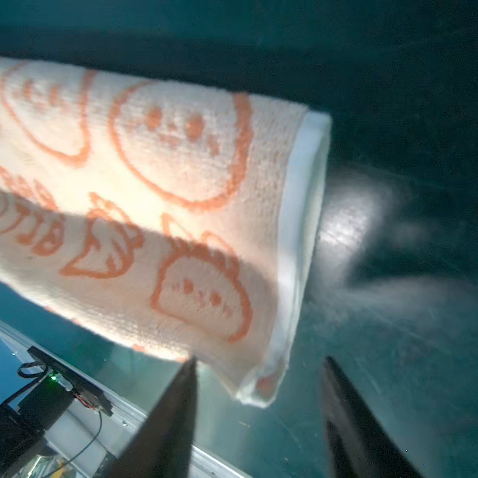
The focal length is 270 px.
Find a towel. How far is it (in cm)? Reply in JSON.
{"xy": [159, 199], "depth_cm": 9.4}
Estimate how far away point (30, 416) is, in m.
0.41
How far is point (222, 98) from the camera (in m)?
0.07
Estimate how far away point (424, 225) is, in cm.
8.0
